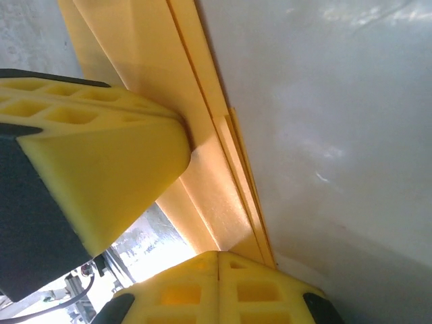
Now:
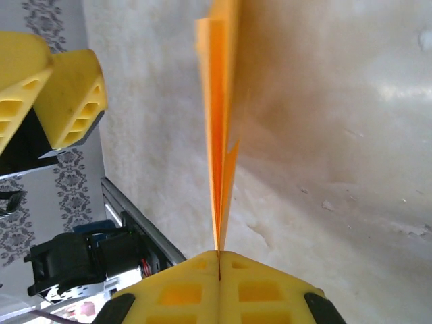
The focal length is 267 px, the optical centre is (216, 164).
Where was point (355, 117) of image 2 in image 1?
[342, 158]
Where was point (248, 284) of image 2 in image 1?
on the gripper
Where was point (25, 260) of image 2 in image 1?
out of view
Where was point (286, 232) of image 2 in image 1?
hidden
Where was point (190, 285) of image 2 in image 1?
on the gripper
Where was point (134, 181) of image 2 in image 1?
hidden
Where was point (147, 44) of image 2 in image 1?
out of view
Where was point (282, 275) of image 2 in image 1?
on the gripper
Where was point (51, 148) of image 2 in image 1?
moved
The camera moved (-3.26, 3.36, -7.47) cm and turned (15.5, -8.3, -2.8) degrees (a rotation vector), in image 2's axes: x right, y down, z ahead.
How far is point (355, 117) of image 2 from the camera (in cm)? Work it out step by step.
In image 1: (342, 158)
Lens distortion: small
With the camera's turn undone = (342, 158) rotated by (-15.5, 8.3, 2.8) degrees = (397, 243)
Parallax in y = 243 − 117 = 126 px
Pixels from centre = 243 − 164 = 79 px
Depth = (focal length × move down − pixels from centre × move ahead) ÷ parallax = (267 × 3.36 − 79 × (-7.47)) ÷ 126 = (897.12 − (-590.13)) ÷ 126 = 1487.25 ÷ 126 = 11.8 cm
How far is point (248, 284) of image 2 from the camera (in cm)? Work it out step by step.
In image 1: it moves with the camera, so can't triangulate
Estimated depth ≈ 7.1 cm
